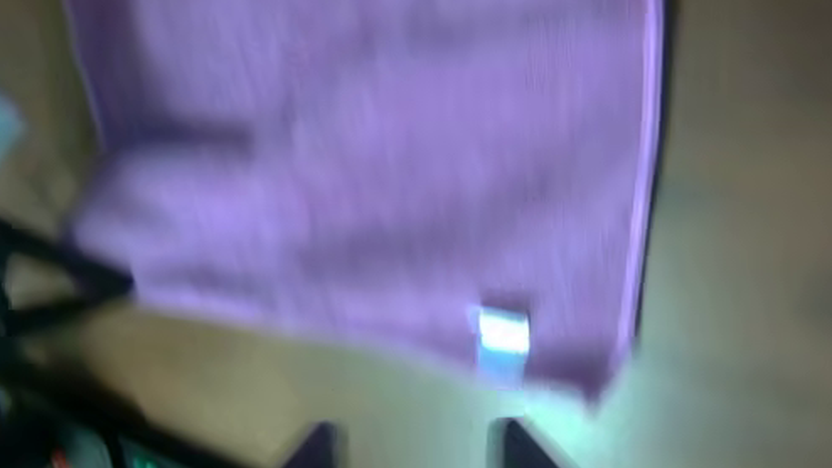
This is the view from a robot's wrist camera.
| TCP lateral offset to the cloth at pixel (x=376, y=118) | Left by 1.5 cm. |
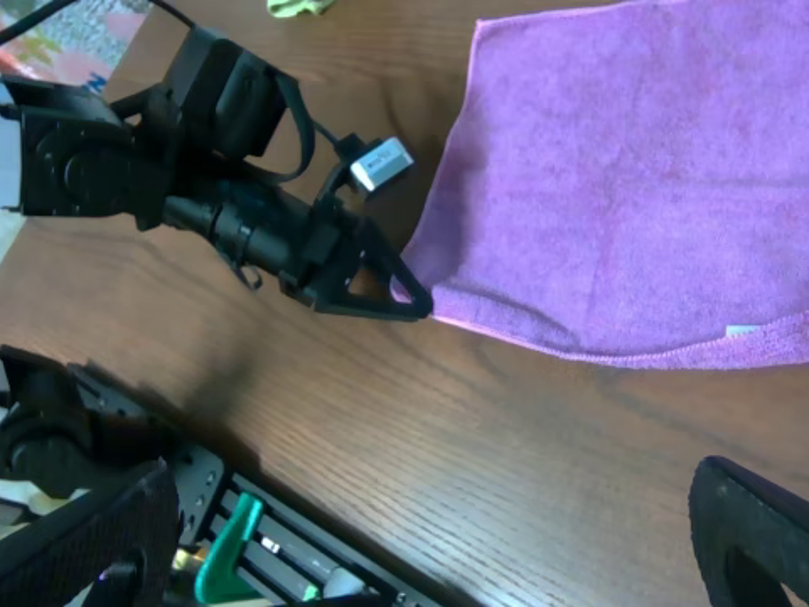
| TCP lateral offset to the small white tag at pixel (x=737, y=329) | Right by 17.8 cm. |
